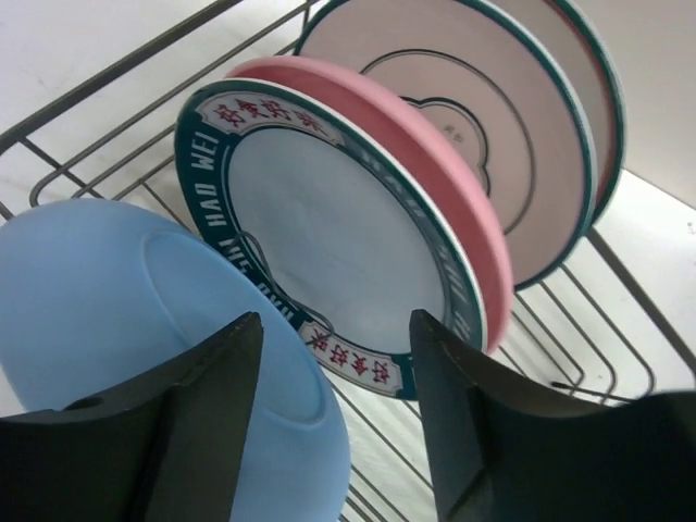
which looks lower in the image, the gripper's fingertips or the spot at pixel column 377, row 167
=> The gripper's fingertips are lower in the image.
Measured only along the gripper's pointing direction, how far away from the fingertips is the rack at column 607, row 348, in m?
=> In the gripper's forward direction, the gap from the tips to the rack measures 0.125 m.
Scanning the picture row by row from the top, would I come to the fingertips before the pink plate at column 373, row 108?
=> No.
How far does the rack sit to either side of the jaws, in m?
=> Seen from the wrist camera, the rack is offset from the fingertips by 0.261 m to the right.
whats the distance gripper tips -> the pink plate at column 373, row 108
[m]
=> The gap from the gripper tips to the pink plate is around 0.077 m.
